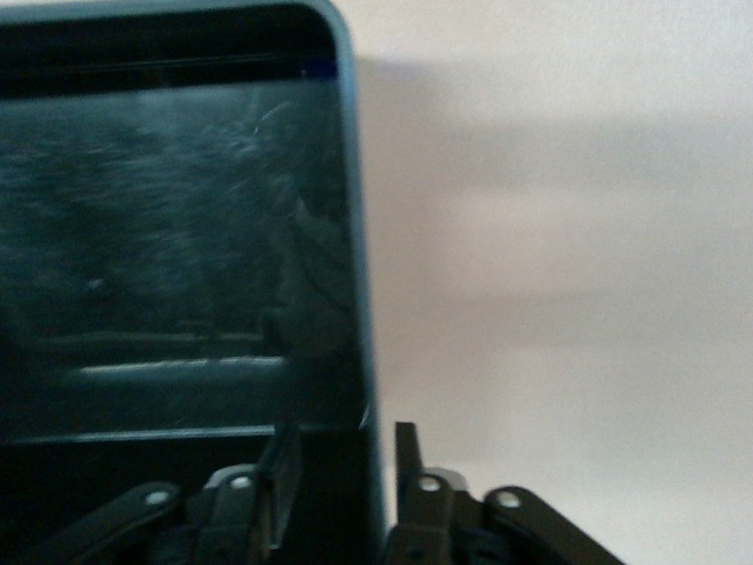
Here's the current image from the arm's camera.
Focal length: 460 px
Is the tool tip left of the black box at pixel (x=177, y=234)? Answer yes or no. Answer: No.
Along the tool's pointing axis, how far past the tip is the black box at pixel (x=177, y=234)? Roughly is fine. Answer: Roughly 3 in.
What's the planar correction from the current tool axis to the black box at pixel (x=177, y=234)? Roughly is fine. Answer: Left: 4 in, up: 3 in.
